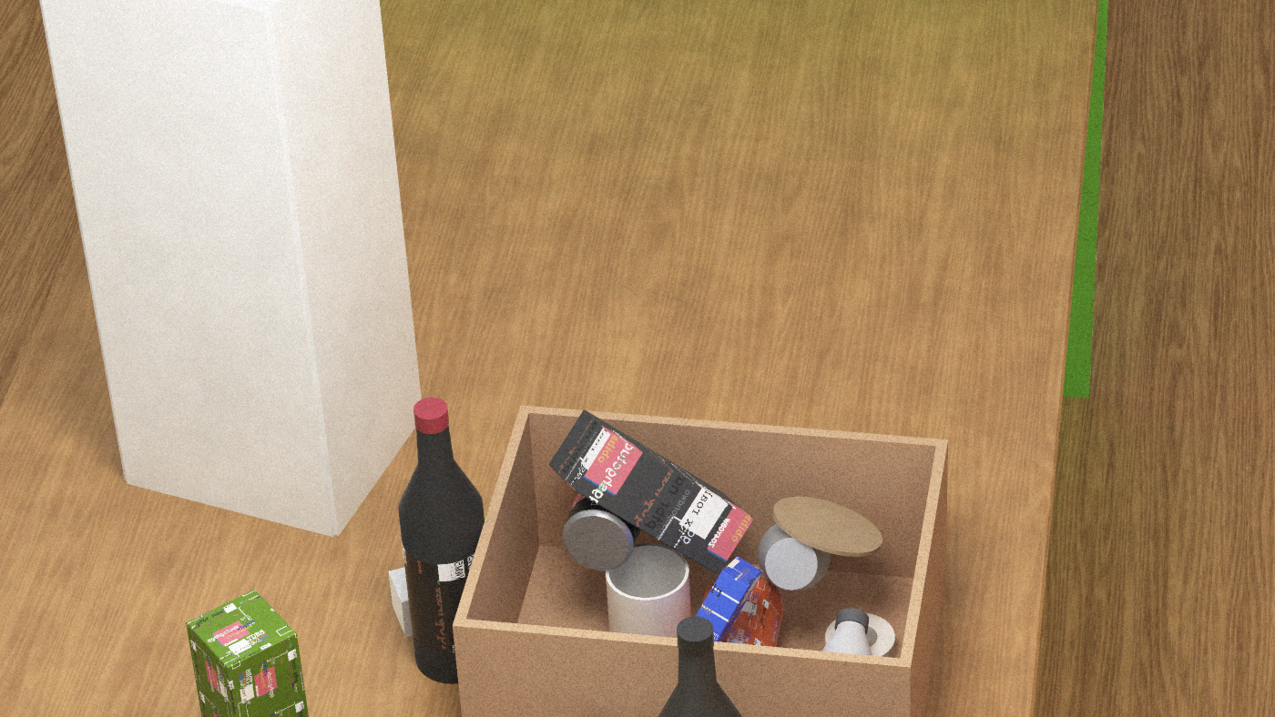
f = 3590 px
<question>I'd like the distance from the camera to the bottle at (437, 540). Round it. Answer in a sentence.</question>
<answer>It's about 3.2 m away.</answer>
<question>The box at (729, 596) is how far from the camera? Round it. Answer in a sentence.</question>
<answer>It's roughly 3.1 m from the lens.</answer>
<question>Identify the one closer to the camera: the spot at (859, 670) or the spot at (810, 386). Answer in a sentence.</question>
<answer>Pretty sure it's the spot at (859, 670).</answer>
